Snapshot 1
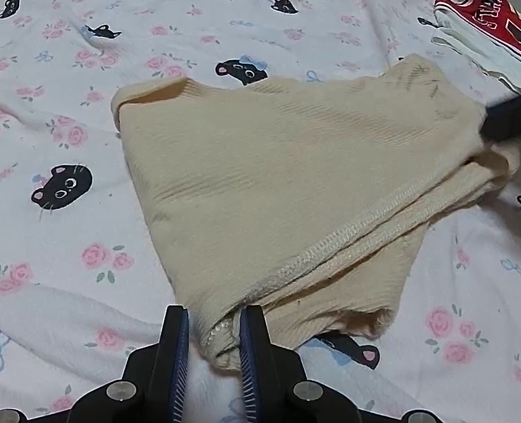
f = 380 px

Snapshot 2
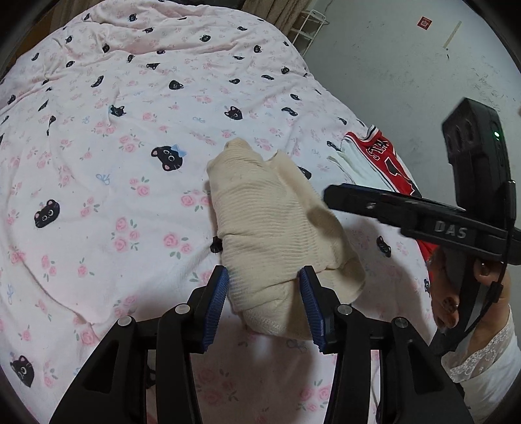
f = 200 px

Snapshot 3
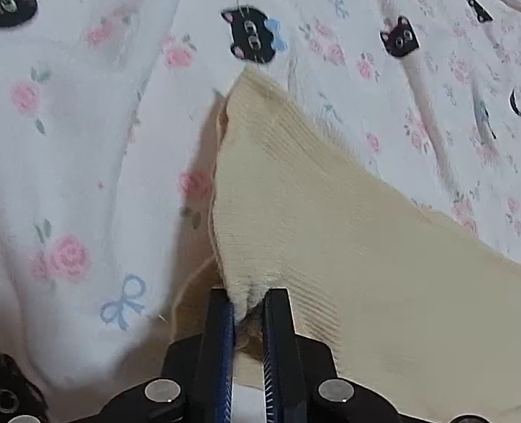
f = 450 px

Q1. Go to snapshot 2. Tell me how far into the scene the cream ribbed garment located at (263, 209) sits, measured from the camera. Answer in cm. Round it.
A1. It's roughly 13 cm from the lens.

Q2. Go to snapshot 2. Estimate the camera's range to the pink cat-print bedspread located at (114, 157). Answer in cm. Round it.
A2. 15 cm from the camera.

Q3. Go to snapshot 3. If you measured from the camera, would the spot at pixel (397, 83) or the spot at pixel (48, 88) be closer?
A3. The spot at pixel (48, 88), it seems.

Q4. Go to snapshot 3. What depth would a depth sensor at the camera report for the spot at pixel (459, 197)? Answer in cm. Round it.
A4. Looks like 26 cm.

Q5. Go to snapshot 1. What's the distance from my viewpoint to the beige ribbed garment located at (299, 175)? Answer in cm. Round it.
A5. The depth is 17 cm.

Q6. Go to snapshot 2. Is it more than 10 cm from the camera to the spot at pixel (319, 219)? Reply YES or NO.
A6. YES

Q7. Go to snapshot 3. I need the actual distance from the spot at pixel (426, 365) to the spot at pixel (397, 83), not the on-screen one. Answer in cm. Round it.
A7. The distance is about 17 cm.

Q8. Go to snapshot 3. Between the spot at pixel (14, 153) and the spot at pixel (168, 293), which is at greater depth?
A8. Farther: the spot at pixel (168, 293)

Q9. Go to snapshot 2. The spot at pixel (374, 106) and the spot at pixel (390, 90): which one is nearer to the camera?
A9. The spot at pixel (390, 90) is closer.

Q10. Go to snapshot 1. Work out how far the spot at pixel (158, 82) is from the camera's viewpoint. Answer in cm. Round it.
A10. 19 cm, roughly.

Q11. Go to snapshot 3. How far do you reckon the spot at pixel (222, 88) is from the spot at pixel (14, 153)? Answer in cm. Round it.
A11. Close to 9 cm.

